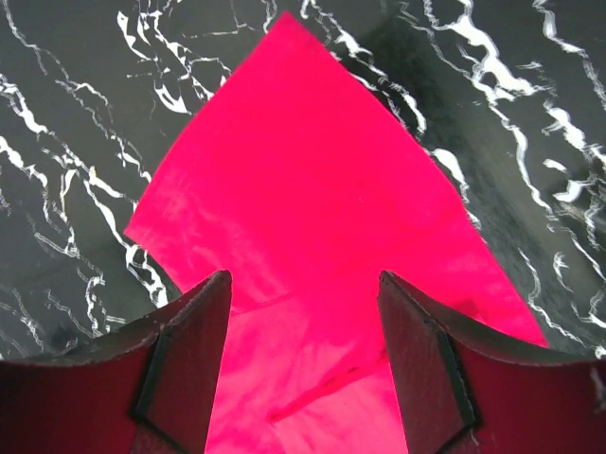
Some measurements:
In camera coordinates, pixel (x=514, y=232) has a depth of 25 centimetres.
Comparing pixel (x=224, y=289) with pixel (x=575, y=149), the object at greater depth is pixel (x=575, y=149).
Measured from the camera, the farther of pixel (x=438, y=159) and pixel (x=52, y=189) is pixel (x=52, y=189).
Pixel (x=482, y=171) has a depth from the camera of 24 centimetres.
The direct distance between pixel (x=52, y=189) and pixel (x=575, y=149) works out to 37 centimetres.
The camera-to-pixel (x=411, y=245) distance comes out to 25 centimetres.
